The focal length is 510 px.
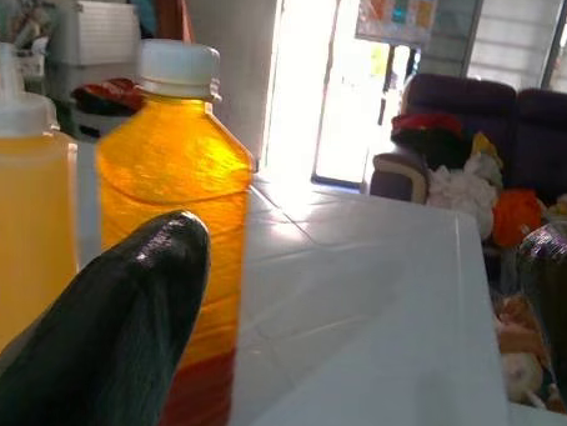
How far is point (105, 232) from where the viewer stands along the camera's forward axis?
20.6 centimetres

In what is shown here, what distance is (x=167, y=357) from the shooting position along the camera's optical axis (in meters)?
0.084

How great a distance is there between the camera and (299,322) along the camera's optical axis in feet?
1.262

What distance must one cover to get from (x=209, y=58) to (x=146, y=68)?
0.023 metres

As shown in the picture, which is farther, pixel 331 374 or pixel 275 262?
pixel 275 262

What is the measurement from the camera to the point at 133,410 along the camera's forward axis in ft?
0.232

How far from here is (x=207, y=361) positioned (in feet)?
0.738

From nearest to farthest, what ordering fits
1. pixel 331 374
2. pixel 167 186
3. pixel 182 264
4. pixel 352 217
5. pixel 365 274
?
pixel 182 264 < pixel 167 186 < pixel 331 374 < pixel 365 274 < pixel 352 217

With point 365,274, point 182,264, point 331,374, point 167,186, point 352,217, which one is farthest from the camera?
point 352,217

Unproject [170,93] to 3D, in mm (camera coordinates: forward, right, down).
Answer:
(191, -42, -45)

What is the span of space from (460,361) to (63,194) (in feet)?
0.953

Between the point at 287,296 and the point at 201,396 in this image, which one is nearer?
the point at 201,396

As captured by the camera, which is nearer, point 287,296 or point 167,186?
point 167,186

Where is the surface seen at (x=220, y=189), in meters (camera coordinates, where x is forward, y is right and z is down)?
(0.195, -0.024, -0.009)

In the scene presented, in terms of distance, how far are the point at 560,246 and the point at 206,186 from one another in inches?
5.24

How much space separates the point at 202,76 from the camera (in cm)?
19.3

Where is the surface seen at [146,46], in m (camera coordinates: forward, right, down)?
(0.189, -0.050, -0.061)

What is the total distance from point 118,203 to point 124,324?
137 mm

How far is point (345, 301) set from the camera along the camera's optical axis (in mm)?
420

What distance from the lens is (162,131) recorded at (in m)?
0.191

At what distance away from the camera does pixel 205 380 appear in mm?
228

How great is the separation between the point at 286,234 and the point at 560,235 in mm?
450

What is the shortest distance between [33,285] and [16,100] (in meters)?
0.075
